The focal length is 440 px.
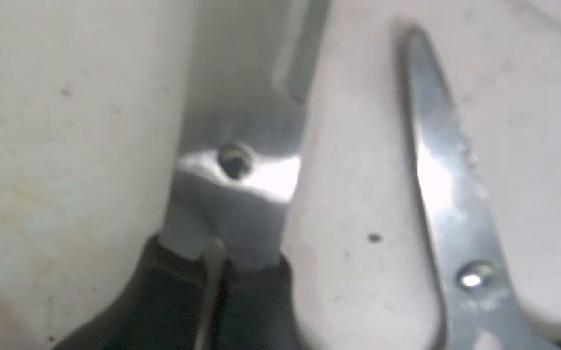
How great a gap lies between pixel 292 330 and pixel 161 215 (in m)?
0.029

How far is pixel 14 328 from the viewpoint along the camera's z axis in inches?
2.77

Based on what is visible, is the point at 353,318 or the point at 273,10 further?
the point at 353,318

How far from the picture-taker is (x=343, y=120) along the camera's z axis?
2.59 inches

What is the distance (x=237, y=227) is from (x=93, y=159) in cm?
2.4

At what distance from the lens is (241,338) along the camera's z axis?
0.075m

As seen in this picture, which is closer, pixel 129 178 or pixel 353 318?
pixel 129 178

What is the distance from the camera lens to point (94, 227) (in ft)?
0.212

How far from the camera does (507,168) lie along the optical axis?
7.5cm

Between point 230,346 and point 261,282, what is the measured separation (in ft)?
0.042

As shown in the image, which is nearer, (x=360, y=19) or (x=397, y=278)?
(x=360, y=19)

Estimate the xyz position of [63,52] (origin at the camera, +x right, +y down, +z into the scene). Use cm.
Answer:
(-2.8, -1.5, 5.3)

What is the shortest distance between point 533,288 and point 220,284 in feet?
0.174

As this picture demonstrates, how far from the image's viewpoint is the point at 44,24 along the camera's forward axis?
0.051 m

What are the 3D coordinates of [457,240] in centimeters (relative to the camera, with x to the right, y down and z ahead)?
(2.6, 1.0, 7.9)

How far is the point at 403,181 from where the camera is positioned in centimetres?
7.3

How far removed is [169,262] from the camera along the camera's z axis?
2.68 inches

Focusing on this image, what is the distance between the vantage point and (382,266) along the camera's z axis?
0.079 m

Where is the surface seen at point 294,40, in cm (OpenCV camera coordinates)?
(0.1, -1.6, 5.9)
